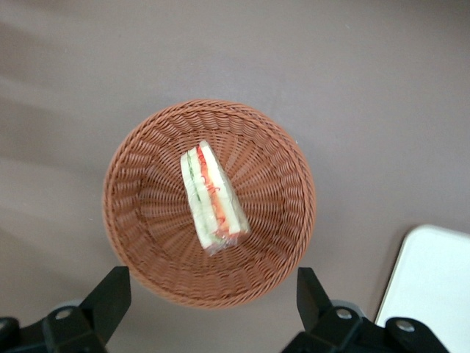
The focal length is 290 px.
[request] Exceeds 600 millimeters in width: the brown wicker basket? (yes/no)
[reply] no
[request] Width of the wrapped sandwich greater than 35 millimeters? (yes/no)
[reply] yes
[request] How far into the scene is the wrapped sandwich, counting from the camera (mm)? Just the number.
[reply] 323
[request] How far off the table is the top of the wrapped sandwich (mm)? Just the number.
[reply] 133
